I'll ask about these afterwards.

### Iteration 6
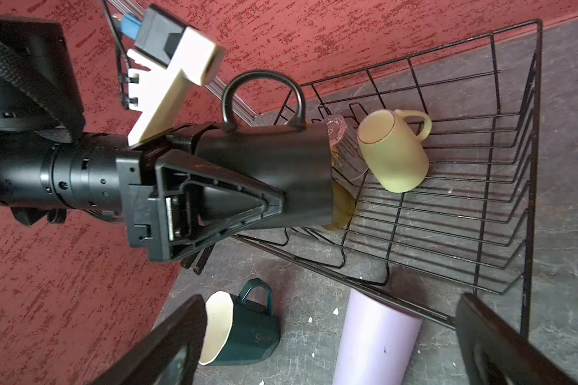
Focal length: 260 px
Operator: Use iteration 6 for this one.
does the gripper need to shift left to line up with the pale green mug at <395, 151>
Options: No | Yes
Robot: No

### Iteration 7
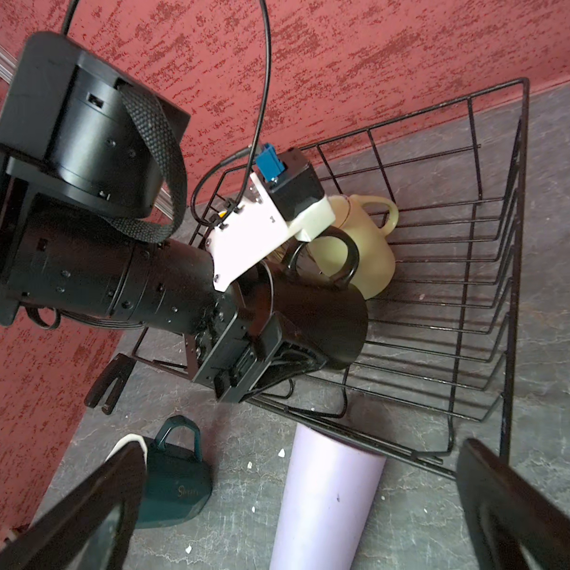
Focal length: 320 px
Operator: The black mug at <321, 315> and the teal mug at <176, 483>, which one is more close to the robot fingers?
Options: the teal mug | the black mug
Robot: the black mug
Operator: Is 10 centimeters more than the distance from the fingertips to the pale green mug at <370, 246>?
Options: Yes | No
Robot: No

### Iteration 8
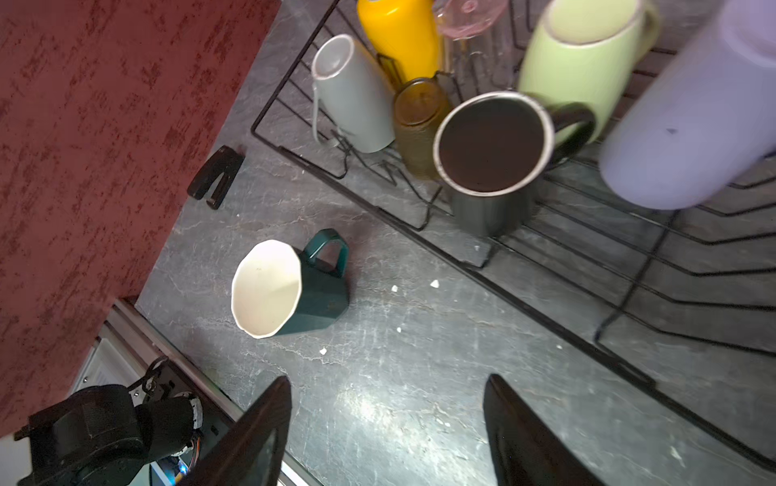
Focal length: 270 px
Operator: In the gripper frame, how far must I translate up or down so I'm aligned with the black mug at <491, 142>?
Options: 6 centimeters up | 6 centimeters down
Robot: 6 centimeters up
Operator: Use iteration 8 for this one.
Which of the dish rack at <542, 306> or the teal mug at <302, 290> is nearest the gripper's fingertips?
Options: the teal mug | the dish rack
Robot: the teal mug
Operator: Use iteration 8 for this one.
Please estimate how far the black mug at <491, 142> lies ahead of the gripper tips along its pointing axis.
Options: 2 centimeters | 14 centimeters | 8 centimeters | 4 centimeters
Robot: 14 centimeters
